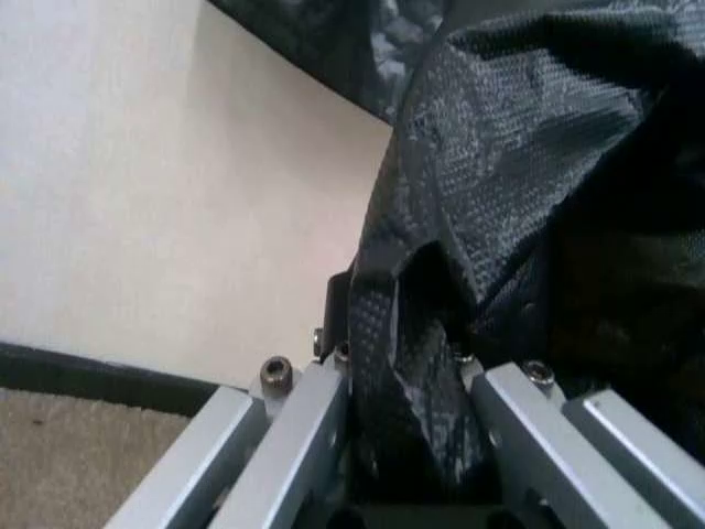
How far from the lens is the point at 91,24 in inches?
10.69

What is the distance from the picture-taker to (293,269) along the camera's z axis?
0.435 meters

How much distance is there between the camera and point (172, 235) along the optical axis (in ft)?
1.228

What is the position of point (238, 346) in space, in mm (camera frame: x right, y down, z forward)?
(-150, 77, 473)

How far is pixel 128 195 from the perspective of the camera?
342 mm

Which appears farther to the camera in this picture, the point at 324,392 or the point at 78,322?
the point at 78,322

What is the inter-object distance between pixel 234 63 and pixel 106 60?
9.9cm

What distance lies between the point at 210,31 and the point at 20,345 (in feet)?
1.119

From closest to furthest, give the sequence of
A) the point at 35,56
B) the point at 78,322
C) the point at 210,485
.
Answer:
the point at 210,485 → the point at 35,56 → the point at 78,322

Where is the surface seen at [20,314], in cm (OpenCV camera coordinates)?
(-34.9, 3.6, 37.2)

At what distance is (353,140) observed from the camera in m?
0.377

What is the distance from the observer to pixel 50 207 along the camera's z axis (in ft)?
1.075

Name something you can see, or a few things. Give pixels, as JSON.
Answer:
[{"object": "garbage bag", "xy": [529, 165]}]

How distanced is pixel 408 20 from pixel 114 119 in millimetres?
256

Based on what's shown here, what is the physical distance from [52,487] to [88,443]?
4.6cm

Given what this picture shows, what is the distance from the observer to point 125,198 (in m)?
0.343

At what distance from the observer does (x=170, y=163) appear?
33.8cm

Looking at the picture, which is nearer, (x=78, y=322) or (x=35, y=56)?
(x=35, y=56)
